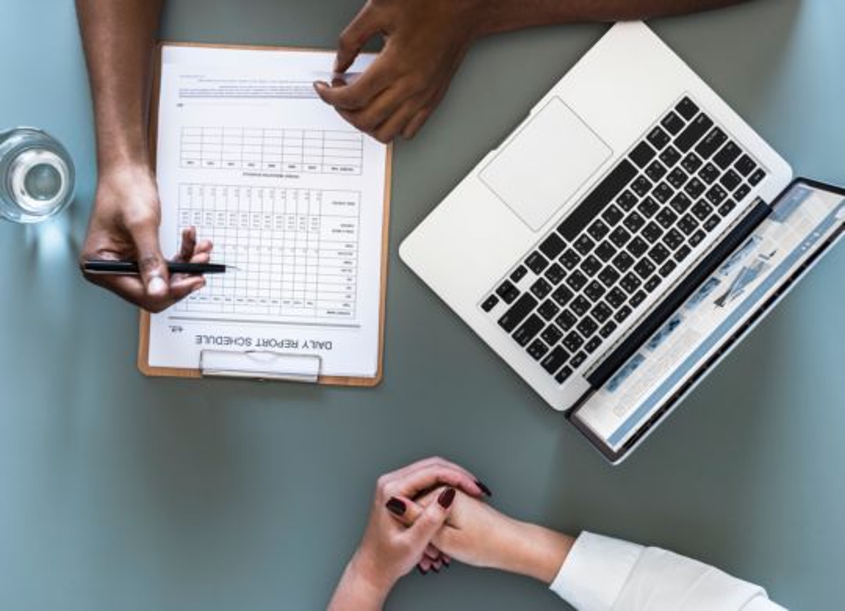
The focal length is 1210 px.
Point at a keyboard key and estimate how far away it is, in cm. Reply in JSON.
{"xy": [598, 199], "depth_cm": 111.4}
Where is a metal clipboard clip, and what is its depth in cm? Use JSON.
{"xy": [260, 365], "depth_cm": 114.1}
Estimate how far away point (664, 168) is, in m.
1.108
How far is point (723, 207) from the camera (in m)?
1.106
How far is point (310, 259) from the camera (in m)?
1.141
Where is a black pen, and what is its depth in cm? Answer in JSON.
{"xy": [135, 271], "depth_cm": 106.5}
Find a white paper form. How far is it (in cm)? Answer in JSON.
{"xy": [268, 209], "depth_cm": 114.2}
